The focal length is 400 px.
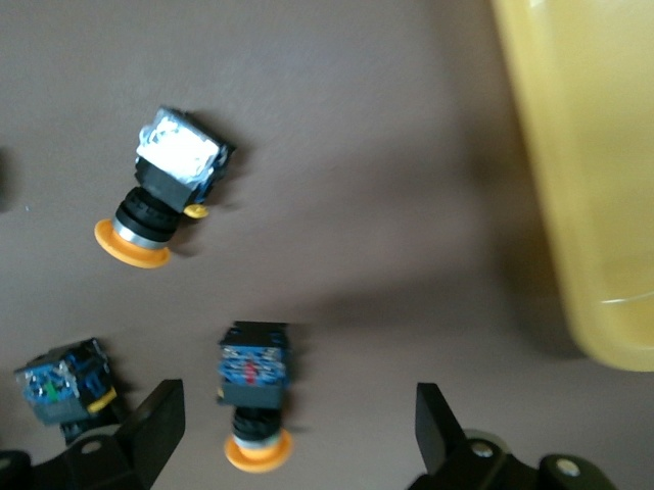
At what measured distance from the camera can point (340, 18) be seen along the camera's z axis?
0.609ft

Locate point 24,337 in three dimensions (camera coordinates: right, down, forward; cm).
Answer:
(-19.6, 5.8, 25.2)

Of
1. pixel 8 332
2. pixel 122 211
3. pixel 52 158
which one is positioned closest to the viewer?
pixel 122 211

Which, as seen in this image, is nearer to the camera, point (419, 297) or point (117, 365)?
point (419, 297)

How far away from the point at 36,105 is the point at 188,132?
10.0 centimetres

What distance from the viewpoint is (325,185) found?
209 millimetres

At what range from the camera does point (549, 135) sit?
0.164 meters

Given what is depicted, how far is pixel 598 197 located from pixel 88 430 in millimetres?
316

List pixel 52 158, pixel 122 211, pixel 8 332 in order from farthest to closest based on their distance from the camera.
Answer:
pixel 8 332 > pixel 52 158 > pixel 122 211

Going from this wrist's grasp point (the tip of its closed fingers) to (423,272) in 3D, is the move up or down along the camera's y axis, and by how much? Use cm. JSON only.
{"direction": "up", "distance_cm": 4.6}

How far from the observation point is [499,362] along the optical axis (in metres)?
0.227

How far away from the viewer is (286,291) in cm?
22.8

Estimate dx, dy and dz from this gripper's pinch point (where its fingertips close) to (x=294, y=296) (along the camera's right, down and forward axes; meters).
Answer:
(-0.009, -0.031, 0.065)

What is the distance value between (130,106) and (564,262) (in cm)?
22.8

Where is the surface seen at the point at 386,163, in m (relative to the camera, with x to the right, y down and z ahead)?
(0.029, -0.042, 0.202)

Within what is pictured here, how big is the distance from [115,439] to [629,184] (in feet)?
0.791

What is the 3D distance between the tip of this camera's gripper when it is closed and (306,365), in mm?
78

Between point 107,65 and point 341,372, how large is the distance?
21.2cm

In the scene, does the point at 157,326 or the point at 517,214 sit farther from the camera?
the point at 157,326

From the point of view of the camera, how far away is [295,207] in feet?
0.701

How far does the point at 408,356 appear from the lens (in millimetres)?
232

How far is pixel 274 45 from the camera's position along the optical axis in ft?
0.629

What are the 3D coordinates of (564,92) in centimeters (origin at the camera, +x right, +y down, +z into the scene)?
(11.1, -7.3, 18.5)

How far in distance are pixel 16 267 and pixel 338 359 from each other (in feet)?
0.667

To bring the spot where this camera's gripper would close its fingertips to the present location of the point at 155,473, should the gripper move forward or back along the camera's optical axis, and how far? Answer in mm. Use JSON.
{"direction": "back", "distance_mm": 38}

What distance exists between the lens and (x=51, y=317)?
246 millimetres

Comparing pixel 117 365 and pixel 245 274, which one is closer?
pixel 245 274
